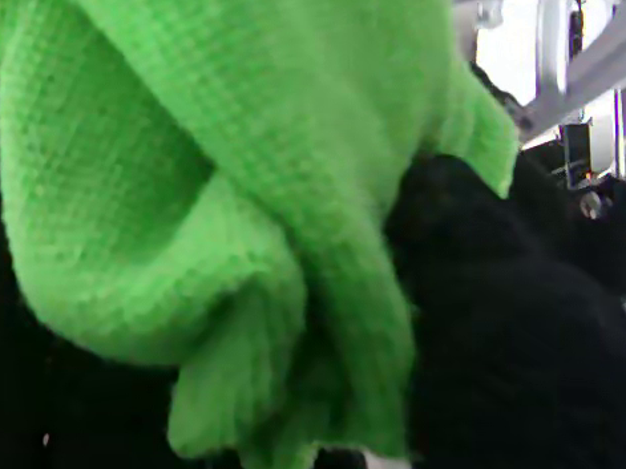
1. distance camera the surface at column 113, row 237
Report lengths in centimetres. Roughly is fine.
About 7 cm.
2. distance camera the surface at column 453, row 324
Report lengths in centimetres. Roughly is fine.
About 8 cm.
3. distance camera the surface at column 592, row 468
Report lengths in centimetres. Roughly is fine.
About 7 cm.
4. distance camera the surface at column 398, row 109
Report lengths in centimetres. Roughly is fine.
About 9 cm.
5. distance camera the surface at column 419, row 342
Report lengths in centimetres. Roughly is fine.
About 8 cm.
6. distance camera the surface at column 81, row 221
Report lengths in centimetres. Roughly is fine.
About 7 cm.
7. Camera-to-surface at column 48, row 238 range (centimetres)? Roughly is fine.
About 7 cm.
